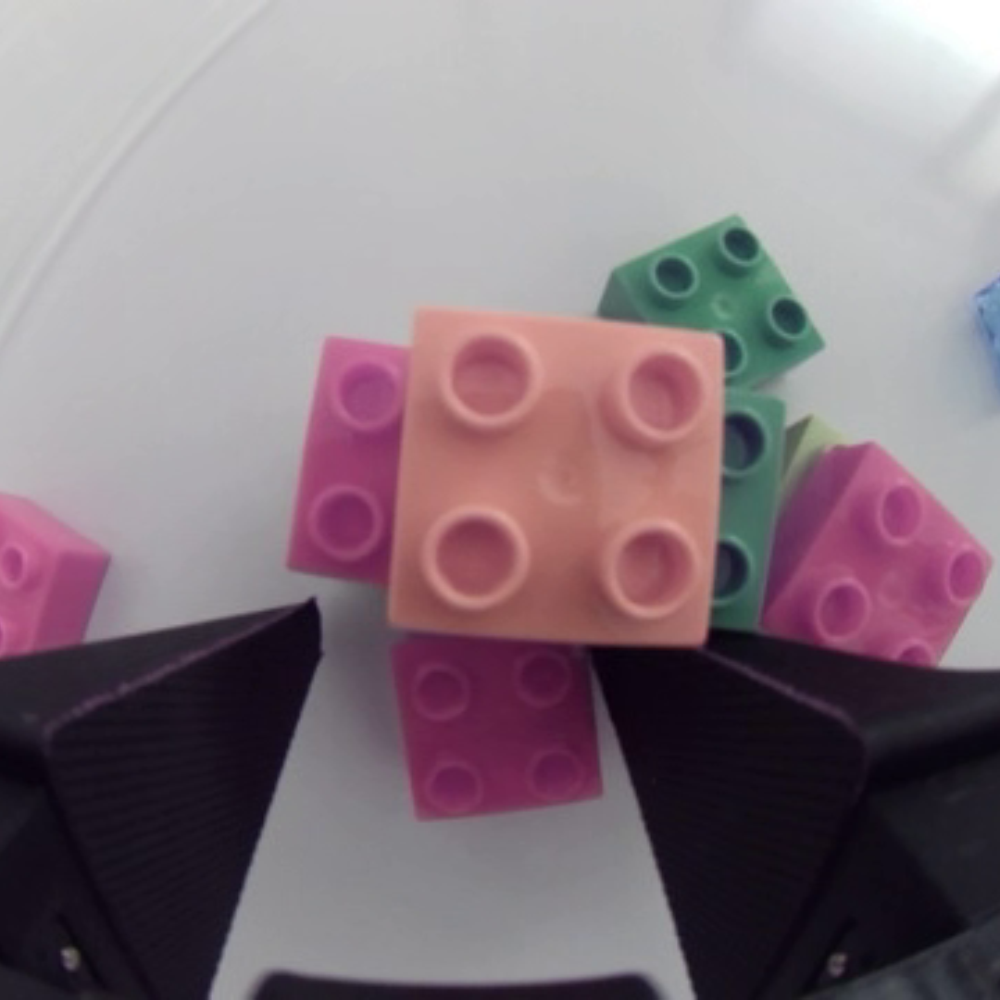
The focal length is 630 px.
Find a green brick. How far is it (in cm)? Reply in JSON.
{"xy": [720, 293], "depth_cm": 10.4}
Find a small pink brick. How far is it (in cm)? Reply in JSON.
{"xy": [18, 568], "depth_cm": 10.4}
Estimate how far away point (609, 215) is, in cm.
12.9
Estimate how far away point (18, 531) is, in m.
0.104
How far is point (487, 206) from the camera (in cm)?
13.1
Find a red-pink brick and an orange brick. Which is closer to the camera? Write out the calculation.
Red-pink brick: at (495, 729), depth ≈ 9.2 cm
Orange brick: at (559, 476), depth ≈ 5.8 cm
Depths: 5.8 < 9.2
Closer: orange brick
